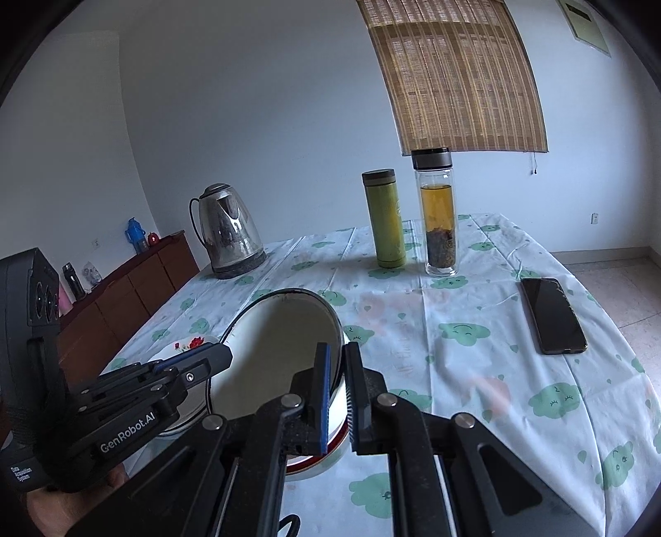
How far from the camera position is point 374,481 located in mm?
166

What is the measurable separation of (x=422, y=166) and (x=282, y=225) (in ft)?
5.76

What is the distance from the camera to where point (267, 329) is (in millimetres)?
166

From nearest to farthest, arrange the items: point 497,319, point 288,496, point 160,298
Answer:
1. point 288,496
2. point 497,319
3. point 160,298

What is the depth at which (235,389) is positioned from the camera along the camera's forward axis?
15.1 centimetres

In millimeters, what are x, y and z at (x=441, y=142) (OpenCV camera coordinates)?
(740, -975, 1433)

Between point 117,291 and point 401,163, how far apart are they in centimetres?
235.5

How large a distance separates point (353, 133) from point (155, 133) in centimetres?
195.8

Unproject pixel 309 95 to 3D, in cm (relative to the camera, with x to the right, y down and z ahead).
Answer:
(-16.7, -130.9, 139.5)

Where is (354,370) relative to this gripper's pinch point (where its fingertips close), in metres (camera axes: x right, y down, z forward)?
(0.007, -0.002, -0.033)

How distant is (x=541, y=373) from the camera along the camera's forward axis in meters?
0.20

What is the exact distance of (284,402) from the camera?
77 mm

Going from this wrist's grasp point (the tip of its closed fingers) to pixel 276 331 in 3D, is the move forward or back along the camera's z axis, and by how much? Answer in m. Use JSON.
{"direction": "forward", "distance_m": 0.034}

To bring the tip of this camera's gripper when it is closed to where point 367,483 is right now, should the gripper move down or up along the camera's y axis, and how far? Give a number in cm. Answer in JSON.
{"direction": "down", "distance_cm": 13.4}

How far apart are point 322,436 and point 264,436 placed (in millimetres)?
18

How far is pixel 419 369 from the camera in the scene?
265mm

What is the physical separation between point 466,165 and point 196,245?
2501mm

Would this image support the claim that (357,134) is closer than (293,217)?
Yes

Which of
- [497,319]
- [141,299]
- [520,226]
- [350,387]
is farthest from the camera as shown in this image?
[141,299]

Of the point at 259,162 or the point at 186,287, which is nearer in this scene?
the point at 186,287

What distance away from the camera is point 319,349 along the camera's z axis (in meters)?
0.11

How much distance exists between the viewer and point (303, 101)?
56.09 inches

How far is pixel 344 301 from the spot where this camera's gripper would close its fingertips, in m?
0.29

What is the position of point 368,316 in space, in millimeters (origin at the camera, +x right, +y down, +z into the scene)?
(52, 47, 370)

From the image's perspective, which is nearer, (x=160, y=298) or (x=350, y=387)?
(x=350, y=387)

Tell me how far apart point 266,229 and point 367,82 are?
1405 millimetres

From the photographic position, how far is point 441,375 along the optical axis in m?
0.25
